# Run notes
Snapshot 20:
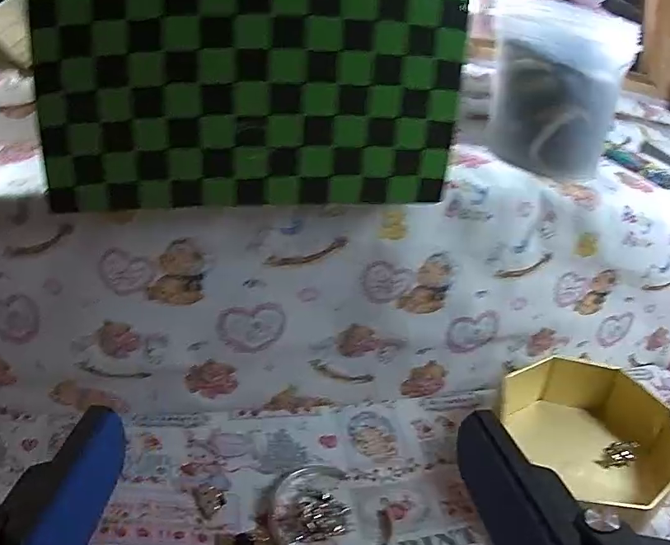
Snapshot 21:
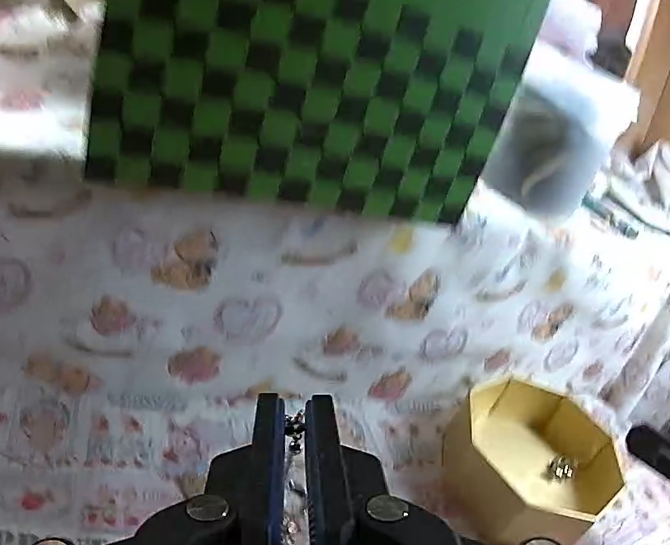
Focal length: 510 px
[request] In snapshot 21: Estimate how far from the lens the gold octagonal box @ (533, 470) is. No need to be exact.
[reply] 314 millimetres.
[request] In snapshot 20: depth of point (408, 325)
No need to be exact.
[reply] 285 millimetres.
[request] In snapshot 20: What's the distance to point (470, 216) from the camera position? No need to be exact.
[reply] 259 millimetres.
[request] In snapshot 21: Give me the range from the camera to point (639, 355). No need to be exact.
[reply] 421 millimetres.
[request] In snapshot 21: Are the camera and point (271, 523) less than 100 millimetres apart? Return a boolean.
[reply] True
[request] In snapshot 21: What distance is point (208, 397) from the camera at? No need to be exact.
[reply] 287 millimetres.
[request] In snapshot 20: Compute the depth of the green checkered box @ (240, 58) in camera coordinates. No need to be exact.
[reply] 173 millimetres.
